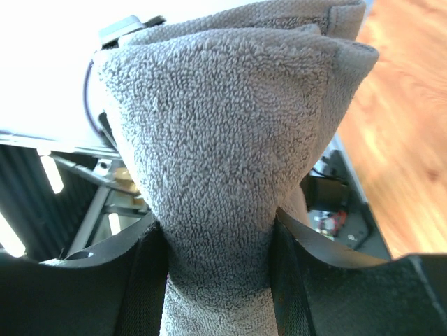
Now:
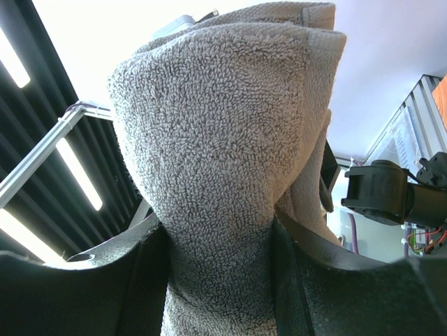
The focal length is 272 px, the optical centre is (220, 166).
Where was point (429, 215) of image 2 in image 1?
[332, 201]
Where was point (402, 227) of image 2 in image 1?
[316, 218]
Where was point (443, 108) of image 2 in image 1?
hidden
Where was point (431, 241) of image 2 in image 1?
[337, 225]
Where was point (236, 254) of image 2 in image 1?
moved
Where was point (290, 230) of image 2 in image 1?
on the gripper
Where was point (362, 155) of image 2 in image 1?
hidden
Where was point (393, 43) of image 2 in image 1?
hidden
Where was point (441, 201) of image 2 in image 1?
[339, 188]
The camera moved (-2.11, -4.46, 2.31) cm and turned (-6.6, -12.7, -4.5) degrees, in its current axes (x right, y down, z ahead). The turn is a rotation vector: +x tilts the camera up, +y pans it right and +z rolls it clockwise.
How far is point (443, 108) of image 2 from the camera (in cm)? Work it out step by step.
Same point in image 1: hidden, so can't triangulate
Estimated depth ≈ 48.5 cm
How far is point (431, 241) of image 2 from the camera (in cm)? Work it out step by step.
Same point in image 1: (337, 225)
Lens distortion: small
With the camera's turn undone = (337, 225) rotated by (6.6, 12.7, 4.5) degrees = (409, 211)
Shift in y = 211 - 241 = -30 px
Pixels from centre = 211 - 166 = 45 px
Depth = (focal length × move down - pixels from centre × move ahead) / shift = (272 × (-4.46) - 45 × 2.31) / (-30) = (-1213.12 - 103.95) / (-30) = -1317.07 / (-30) = 43.9 cm
